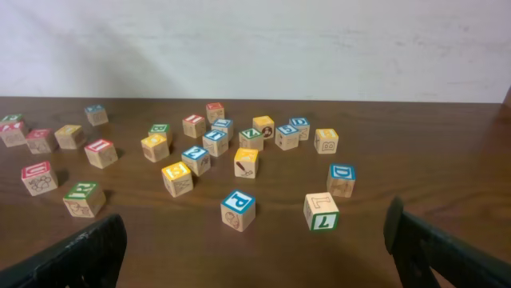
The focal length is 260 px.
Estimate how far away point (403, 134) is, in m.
0.47
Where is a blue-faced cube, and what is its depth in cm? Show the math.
Position in the image: (238, 204)
Edge pixels: (222, 202), (254, 218)
Apparent size = sqrt((254 - 222)^2 + (218 - 202)^2) = 36 px
Actual size ≈ 4.2 cm
Distance = focal length * actual size / apparent size = 260 * 4.2 / 36 = 30.3 cm
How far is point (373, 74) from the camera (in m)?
0.58
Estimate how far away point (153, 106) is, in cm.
58.5
